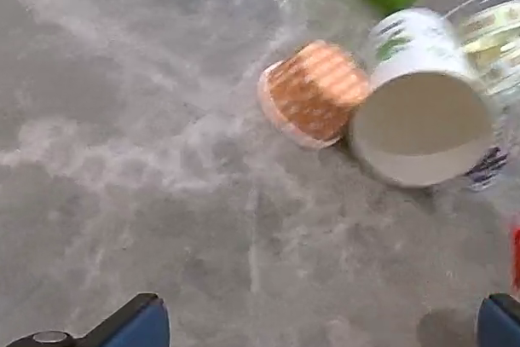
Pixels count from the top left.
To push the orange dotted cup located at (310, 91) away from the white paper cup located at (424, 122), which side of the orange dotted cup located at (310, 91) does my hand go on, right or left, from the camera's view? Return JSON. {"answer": "right"}
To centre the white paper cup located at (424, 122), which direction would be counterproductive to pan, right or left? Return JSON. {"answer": "left"}
